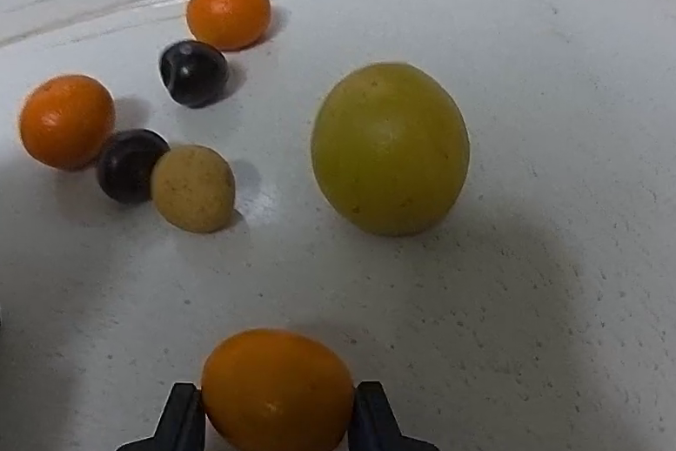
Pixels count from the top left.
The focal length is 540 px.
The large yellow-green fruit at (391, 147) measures 0.045 m across.
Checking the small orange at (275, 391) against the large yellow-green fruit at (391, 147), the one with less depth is the small orange.
